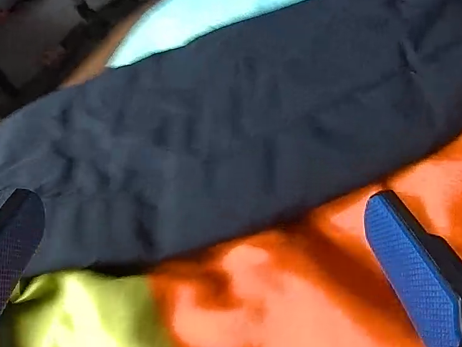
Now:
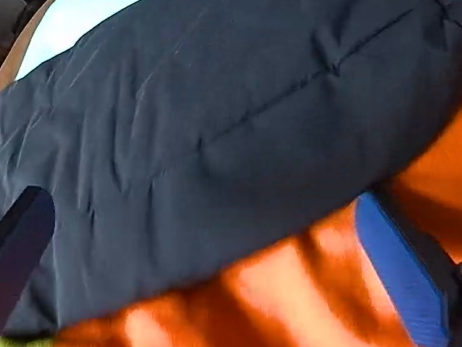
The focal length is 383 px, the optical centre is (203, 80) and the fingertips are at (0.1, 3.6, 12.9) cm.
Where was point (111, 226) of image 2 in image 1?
[233, 169]
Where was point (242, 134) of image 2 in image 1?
[349, 105]
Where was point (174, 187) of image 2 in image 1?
[295, 139]
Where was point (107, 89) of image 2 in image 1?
[225, 74]
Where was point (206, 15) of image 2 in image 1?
[314, 28]
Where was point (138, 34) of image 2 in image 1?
[252, 38]
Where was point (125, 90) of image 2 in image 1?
[244, 74]
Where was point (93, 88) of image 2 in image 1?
[208, 73]
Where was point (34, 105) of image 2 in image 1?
[138, 86]
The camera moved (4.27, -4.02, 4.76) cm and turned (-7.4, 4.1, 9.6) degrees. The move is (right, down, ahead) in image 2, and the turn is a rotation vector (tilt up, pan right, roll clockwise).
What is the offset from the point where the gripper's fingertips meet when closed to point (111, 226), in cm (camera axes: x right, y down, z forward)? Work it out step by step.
Same point in image 1: (233, 169)
Lens distortion: too large to triangulate
Estimated depth ≈ 14.5 cm
Right of the camera ≈ -3.8 cm
Down from the camera ≈ 5.9 cm
From the fingertips = (right, down, depth) − fingertips = (-3.8, 5.9, 14.5) − (0.1, 3.6, 12.9) = (-3.9, 2.3, 1.6) cm
Would closing now pinch that exact spot? no
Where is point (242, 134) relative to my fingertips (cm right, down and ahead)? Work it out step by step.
Same point in image 1: (349, 105)
Lens distortion: small
Without the rotation = (349, 105) rotated by (7.4, -4.1, -9.6) degrees = (317, 34)
Disparity in y = 34 − 134 = -100 px
Pixels from centre = 34 − 80 = -46 px
Depth = (focal length × move down − pixels from centre × move ahead) ÷ disparity = (383 × (-4.02) − (-46) × 4.76) ÷ (-100) = (-1539.66 − (-218.96)) ÷ (-100) = -1320.7 ÷ (-100) = 13.2 cm
Right of the camera = (x − centre x) × depth ÷ focal length = (242 − 203) × 13.2 ÷ 383 = 1.3 cm
Down from the camera = (y − centre y) × depth ÷ focal length = (134 − 80) × 13.2 ÷ 383 = 1.9 cm
From the fingertips = (right, down, depth) − fingertips = (1.3, 1.9, 13.2) − (0.1, 3.6, 12.9) = (1.2, -1.7, 0.3) cm
Would closing now pinch that exact spot? maybe
